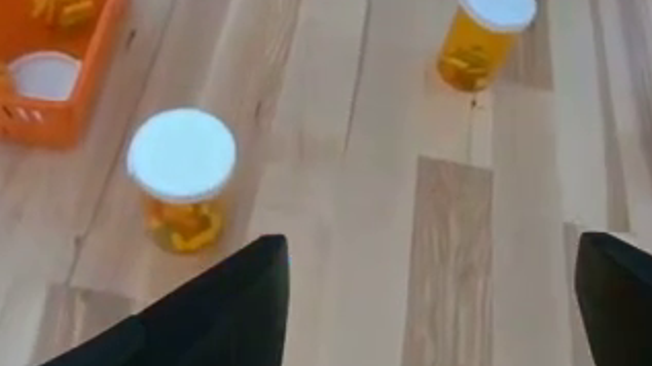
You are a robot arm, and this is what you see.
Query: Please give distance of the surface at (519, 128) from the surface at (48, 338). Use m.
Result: 0.287m
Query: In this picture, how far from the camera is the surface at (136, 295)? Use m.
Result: 0.327m
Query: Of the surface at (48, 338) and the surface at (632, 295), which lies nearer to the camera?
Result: the surface at (632, 295)
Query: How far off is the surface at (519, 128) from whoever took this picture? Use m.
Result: 0.415m
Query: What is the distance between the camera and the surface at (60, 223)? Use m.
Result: 0.340m
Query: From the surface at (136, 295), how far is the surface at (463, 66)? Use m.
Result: 0.230m
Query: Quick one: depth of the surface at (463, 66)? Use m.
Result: 0.407m
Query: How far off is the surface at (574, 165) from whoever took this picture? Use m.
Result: 0.407m
